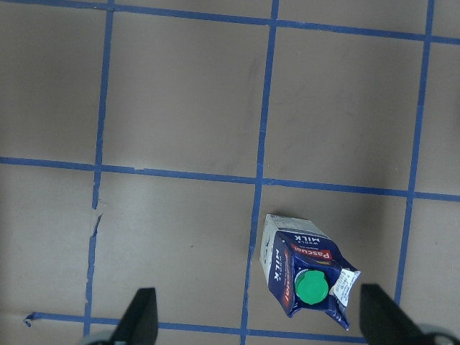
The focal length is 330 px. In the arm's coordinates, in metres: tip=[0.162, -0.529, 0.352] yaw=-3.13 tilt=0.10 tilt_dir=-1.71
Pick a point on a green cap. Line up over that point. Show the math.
Green cap: at (312, 289)
Going straight down, the gripper lands at: (237, 210)
Offset right in the image ≈ 0.067 m
Offset up in the image ≈ -0.057 m
Image right, in the arm's axes = (cos(yaw), sin(yaw)) = (cos(-3.13), sin(-3.13)) = (-1.000, -0.012)
Image up, in the arm's axes = (-sin(yaw), cos(yaw)) = (0.012, -1.000)
Move = offset right × image right + offset up × image up = 0.067 × (-1.000, -0.012) + (-0.057) × (0.012, -1.000) = (-0.068, 0.056) m
Target = tip + move = (0.162, -0.529) + (-0.068, 0.056) = (0.094, -0.473) m
Distance to move = √((-0.068)² + 0.056²) = 0.088 m
Already lined up (within 0.02 m)? 0.088 ≥ 0.02, so no
